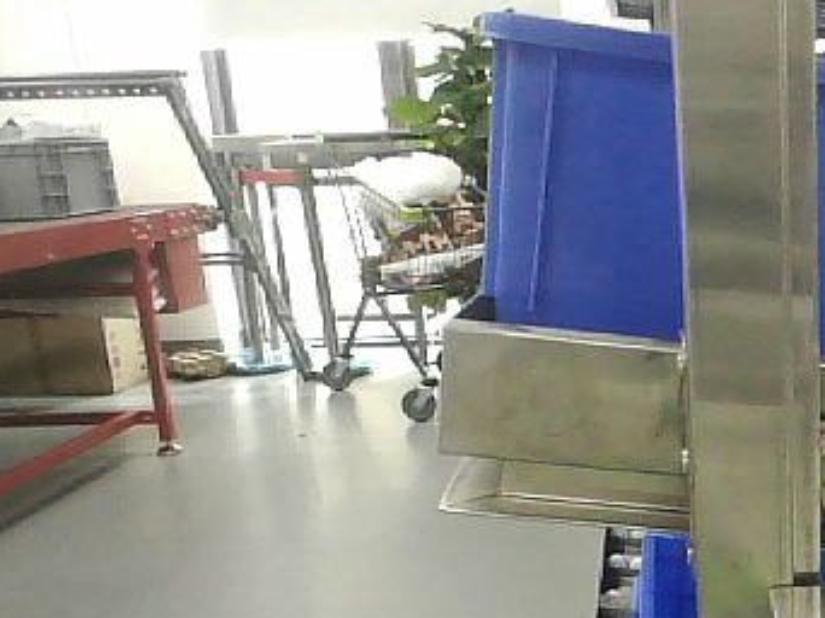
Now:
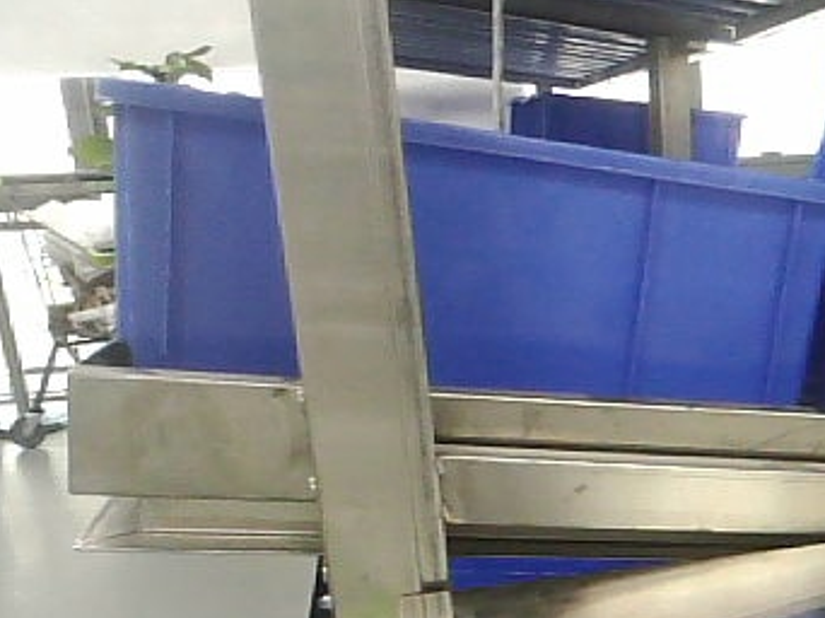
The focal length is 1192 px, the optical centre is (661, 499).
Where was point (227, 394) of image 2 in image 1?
[599, 356]
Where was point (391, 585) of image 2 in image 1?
[761, 575]
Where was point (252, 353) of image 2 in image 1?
[619, 313]
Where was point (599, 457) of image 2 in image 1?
out of view
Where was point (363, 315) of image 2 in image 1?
[758, 273]
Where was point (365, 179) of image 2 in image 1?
[775, 120]
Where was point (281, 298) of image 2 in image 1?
[650, 253]
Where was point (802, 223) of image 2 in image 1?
out of view
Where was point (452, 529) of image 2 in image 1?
out of view
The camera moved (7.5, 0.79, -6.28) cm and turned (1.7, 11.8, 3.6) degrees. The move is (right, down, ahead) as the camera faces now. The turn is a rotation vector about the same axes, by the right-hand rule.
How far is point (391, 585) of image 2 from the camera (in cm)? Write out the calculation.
In image 1: (761, 575)
Lens distortion: small
Corrected for the turn = (761, 575) rotated by (-1.7, -11.8, -3.6) degrees = (520, 612)
Disparity in x = 520 - 391 = 129 px
Pixels from centre = 520 - 661 = -141 px
Depth = (focal length * move right - pixels from centre * move ahead) / disparity = (1192 * 7.5 - (-141) * (-6.28)) / 129 = (8940 - 885.48) / 129 = 8054.52 / 129 = 62.4 cm
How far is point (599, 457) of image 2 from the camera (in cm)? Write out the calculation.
In image 1: out of view, so can't triangulate
Depth: about 66.7 cm
